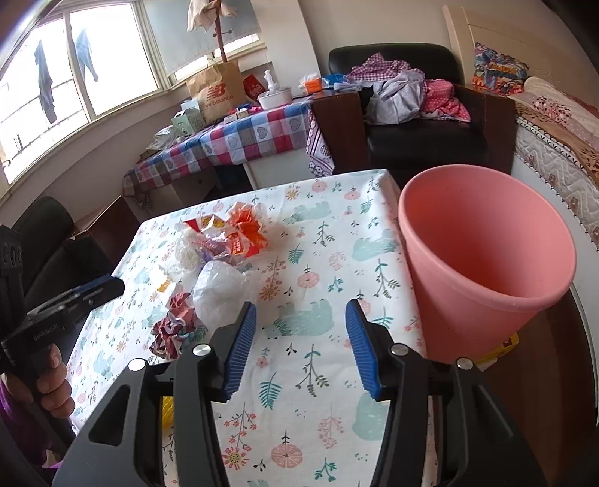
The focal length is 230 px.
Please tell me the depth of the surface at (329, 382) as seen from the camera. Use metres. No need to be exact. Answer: 0.15 m
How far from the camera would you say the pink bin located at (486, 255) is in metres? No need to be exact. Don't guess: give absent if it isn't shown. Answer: 0.27 m
